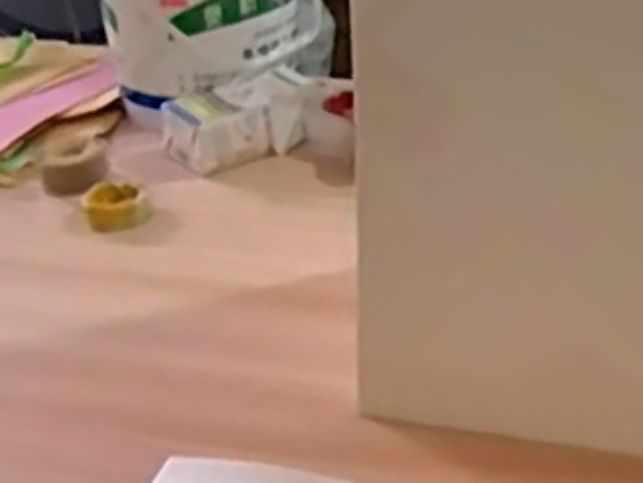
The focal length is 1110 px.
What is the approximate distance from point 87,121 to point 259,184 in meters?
0.243

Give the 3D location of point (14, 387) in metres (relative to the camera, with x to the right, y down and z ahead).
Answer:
(-0.232, 0.110, 0.857)

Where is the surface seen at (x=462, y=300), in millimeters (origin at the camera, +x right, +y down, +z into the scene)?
(98, 41, 768)

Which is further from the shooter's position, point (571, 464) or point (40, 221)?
point (40, 221)

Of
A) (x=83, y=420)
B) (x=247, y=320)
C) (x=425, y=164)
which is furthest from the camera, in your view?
(x=247, y=320)

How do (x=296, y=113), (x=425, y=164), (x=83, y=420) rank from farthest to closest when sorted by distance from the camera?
(x=296, y=113) > (x=83, y=420) > (x=425, y=164)

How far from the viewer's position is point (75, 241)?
104.8 centimetres

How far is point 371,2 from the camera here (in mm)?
673

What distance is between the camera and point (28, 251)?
104.3 centimetres

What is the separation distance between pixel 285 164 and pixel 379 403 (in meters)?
0.437

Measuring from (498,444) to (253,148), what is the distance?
1.623 ft

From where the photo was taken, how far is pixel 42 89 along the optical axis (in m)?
1.332

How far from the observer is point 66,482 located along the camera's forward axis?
761 mm

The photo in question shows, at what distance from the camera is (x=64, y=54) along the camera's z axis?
4.767ft

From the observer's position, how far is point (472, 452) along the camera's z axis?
0.781 m

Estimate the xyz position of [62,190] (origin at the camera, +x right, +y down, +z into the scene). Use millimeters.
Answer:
(-259, -52, 1129)

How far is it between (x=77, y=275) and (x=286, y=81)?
1.202 feet

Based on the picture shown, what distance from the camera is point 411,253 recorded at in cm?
76.1

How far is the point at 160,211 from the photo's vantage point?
1082mm

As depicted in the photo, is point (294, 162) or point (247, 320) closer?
point (247, 320)

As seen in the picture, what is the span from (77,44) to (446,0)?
92.6 centimetres

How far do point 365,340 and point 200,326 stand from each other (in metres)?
0.185

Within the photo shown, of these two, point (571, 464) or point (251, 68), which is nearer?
point (571, 464)
